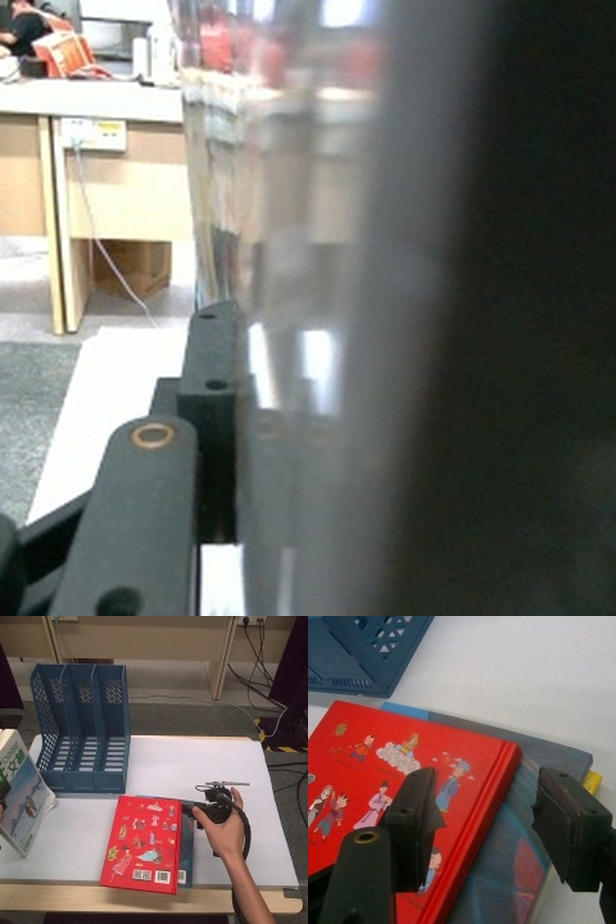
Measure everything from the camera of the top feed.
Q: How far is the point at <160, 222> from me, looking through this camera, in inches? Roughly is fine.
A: From the lens, the point at <160, 222> is about 64 in away.
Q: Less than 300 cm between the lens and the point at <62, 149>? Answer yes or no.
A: yes
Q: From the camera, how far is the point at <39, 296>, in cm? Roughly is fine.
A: From the lens, the point at <39, 296> is about 193 cm away.
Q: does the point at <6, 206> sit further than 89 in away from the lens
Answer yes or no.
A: no
